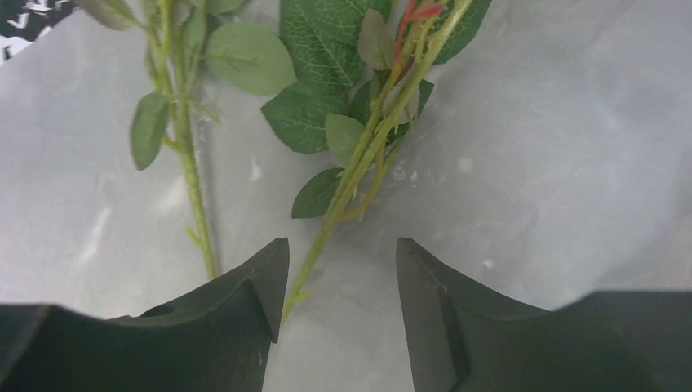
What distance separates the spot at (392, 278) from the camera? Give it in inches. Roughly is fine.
7 in
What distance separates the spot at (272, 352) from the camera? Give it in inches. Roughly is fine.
8 in
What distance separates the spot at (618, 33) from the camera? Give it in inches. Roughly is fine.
5 in
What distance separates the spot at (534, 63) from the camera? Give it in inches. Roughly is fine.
6 in
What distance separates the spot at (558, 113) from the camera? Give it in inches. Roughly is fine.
6 in
